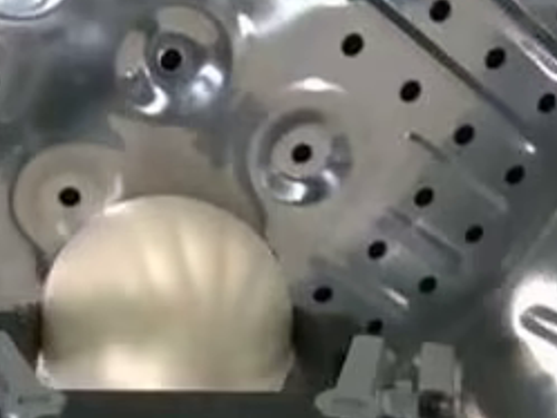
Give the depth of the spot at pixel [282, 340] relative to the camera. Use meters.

0.247m.

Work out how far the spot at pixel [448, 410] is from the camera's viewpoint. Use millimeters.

163mm.

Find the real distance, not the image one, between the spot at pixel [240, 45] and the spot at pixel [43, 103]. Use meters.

0.059m.

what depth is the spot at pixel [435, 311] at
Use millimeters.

270mm.

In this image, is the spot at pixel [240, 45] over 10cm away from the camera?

Yes.

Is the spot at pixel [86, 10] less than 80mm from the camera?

No.

